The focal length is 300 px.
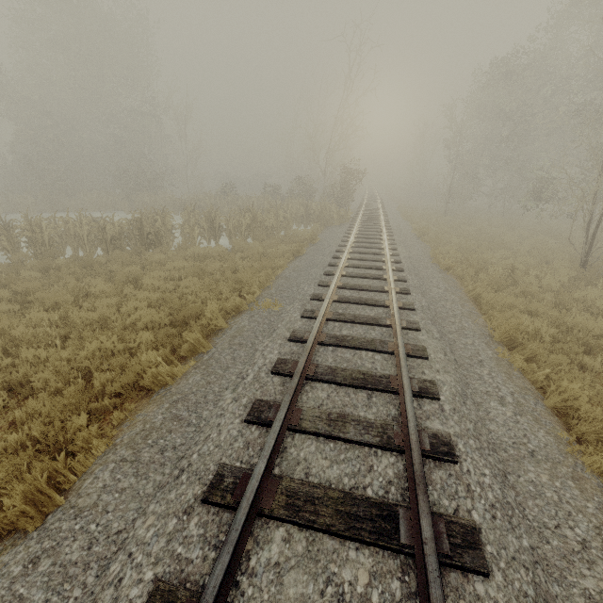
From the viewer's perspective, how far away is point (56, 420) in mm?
4289

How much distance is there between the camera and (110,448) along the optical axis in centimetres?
375

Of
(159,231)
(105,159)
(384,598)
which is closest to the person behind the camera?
(384,598)

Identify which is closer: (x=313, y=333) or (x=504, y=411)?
(x=504, y=411)

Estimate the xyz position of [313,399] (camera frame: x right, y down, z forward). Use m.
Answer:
(0.17, 1.37, 4.24)

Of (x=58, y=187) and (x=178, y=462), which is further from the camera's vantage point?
(x=58, y=187)

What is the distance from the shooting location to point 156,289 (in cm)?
905

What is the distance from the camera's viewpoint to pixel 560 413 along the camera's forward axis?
16.3 feet

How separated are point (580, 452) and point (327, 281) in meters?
6.15

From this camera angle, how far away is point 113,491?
3127 millimetres

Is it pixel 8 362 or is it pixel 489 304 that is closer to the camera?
pixel 8 362

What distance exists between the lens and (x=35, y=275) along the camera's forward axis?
31.2 ft

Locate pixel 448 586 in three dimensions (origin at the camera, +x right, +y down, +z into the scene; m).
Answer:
(1.14, 2.20, 2.33)

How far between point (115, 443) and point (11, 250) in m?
12.1

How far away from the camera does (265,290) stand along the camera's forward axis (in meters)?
8.97

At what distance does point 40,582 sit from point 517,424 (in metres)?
5.30

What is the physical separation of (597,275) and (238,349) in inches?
474

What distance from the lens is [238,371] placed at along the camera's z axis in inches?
198

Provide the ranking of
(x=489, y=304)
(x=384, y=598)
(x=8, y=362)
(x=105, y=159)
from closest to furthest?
(x=384, y=598) → (x=8, y=362) → (x=489, y=304) → (x=105, y=159)

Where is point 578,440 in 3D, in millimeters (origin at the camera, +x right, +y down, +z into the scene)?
(4077, 2042, 4430)

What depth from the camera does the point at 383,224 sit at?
17.5 metres
